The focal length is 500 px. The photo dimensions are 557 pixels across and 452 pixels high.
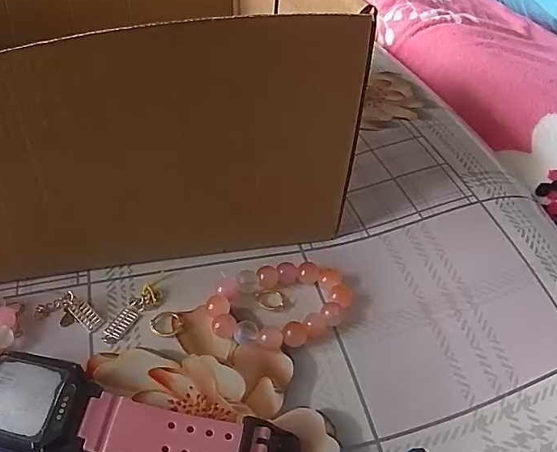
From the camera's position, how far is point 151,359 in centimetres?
18.4

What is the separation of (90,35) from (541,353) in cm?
20.5

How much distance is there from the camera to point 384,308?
0.21 m

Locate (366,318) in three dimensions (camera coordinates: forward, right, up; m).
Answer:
(0.206, 0.038, -0.038)

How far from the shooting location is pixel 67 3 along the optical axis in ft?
1.05

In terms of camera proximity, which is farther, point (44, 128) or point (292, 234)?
point (292, 234)

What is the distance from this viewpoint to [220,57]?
163 millimetres

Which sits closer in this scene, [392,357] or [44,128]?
[44,128]

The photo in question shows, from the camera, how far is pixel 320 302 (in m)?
0.21

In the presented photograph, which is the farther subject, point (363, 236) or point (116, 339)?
point (363, 236)

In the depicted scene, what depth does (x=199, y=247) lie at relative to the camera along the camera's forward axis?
225 mm

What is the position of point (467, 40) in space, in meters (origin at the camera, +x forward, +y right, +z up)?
(0.405, 0.173, 0.171)

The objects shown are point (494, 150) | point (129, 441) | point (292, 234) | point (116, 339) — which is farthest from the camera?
point (494, 150)

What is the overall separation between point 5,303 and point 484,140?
0.31 m

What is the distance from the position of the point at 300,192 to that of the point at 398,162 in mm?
89

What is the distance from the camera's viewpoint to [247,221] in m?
0.22

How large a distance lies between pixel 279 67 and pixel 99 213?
93 millimetres

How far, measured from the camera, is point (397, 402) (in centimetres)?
17.6

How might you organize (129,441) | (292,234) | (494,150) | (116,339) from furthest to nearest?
1. (494,150)
2. (292,234)
3. (116,339)
4. (129,441)

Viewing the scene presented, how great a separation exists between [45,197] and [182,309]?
0.242 feet

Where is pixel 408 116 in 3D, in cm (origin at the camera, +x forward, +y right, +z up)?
(31.3, 8.6, 7.3)

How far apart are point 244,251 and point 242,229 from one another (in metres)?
0.01

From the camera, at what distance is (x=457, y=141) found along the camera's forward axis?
0.954 ft
